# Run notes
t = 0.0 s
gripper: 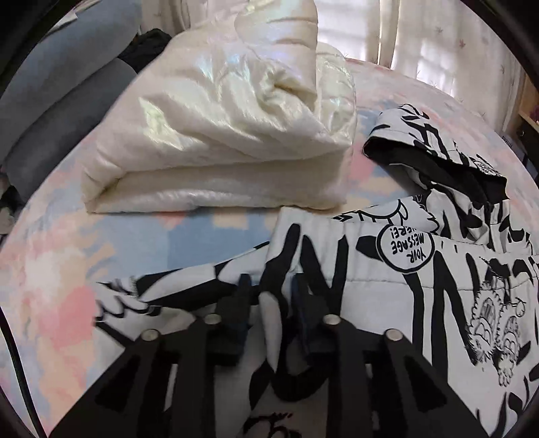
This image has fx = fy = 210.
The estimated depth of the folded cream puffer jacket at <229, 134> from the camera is 10 centimeters.
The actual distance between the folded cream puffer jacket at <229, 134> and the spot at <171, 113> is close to 4 centimeters.
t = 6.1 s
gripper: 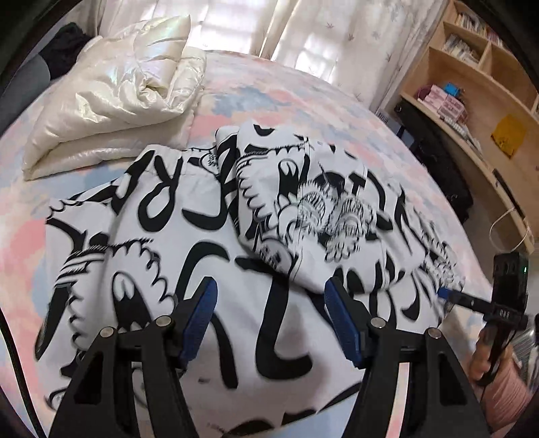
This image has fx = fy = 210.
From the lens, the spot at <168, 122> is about 23 centimeters away.
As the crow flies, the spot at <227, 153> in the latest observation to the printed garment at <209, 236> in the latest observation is 10 centimeters.
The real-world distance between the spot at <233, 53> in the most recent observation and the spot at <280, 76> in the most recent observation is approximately 42 centimeters.
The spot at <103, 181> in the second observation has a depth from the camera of 20 centimeters.
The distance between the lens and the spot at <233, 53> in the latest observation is 81 centimeters.
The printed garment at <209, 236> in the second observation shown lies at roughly 19 centimeters from the camera.
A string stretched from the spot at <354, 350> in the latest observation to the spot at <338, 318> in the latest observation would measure 2 centimeters.
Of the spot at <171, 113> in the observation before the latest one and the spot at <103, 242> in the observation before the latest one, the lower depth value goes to the spot at <171, 113> in the observation before the latest one.
